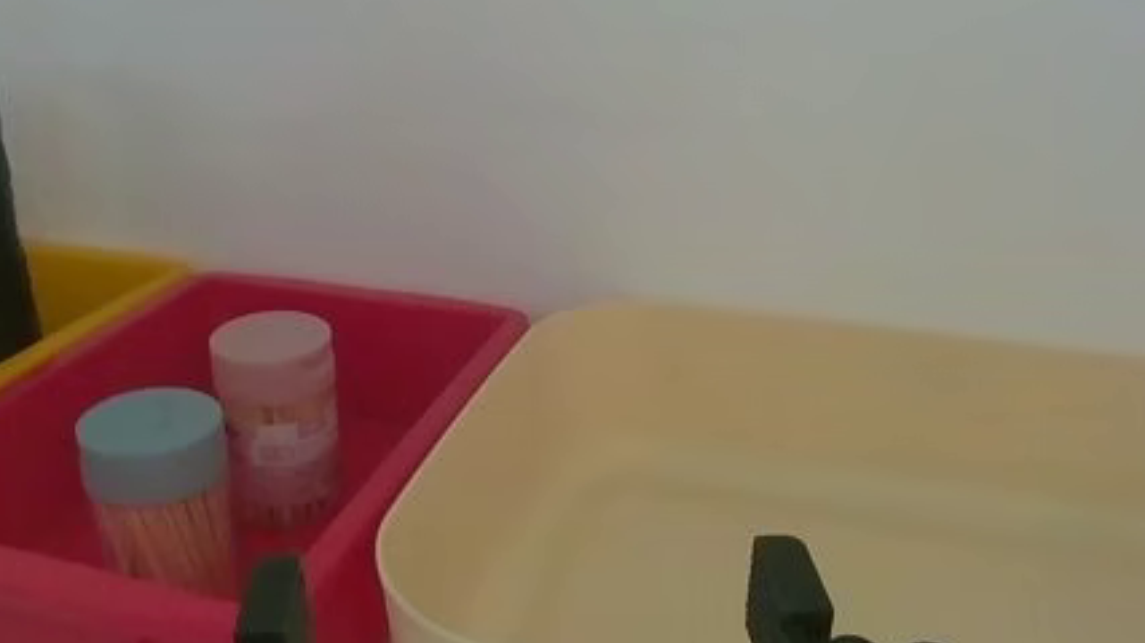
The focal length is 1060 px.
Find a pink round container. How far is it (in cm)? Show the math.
Location: (269, 354)
Endpoints: (267, 312), (289, 525)
Apparent size = √((289 - 267)² + (525 - 312)²) = 214 px
Physical size ≈ 8.9 cm
Distance = focal length · physical size / apparent size = 1060 · 8.9 / 214 = 44.1 cm
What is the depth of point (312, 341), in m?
0.424
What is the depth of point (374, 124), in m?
0.486
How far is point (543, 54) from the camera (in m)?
0.447
